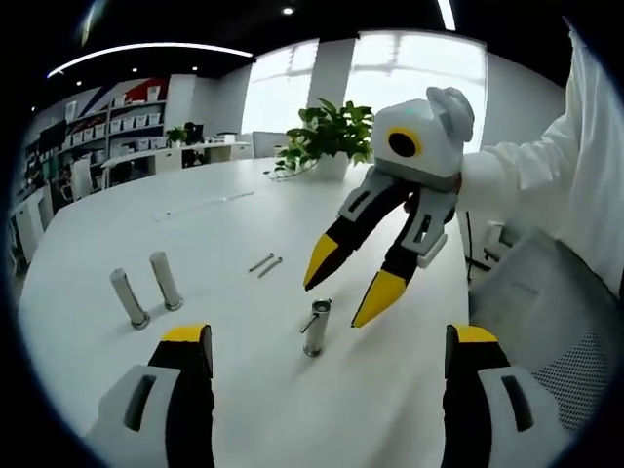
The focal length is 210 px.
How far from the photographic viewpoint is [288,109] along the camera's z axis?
2.989m

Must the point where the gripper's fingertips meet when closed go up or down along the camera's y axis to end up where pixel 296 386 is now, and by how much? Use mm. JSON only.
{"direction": "down", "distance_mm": 65}

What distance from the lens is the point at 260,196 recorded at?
54.5cm

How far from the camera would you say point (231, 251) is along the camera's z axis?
296 mm

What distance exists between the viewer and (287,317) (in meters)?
0.207

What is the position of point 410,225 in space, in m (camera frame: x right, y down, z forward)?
(0.067, -0.009, 0.152)

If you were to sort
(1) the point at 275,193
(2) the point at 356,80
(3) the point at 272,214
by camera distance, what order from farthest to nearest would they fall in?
(2) the point at 356,80
(1) the point at 275,193
(3) the point at 272,214

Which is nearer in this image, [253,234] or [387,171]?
[387,171]

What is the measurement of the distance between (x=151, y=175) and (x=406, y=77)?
269.7cm

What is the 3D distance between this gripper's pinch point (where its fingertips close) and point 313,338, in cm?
4.9

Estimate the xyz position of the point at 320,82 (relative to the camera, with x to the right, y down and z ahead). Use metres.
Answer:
(-0.065, -2.277, 2.405)

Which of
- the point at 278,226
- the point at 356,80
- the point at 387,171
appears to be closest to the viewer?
the point at 387,171

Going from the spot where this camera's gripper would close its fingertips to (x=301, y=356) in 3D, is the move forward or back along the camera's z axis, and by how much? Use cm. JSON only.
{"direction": "forward", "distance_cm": 5.1}

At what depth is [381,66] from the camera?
1.901m

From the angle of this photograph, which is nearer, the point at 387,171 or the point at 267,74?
the point at 387,171

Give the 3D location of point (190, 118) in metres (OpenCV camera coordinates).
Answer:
(-3.386, -3.013, 3.749)

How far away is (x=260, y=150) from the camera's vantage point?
156.0 centimetres

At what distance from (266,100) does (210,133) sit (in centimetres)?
228.8

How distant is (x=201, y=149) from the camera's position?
332.3cm

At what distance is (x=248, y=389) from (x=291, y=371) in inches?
1.64

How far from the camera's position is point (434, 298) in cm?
26.3

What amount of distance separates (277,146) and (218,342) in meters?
1.803

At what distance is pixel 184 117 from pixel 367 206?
225.84 inches

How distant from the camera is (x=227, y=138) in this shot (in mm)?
3163

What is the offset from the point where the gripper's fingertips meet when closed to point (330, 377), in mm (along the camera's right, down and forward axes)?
(1, 64, 35)

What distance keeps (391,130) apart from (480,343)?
0.143 meters

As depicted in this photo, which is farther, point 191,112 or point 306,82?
point 191,112
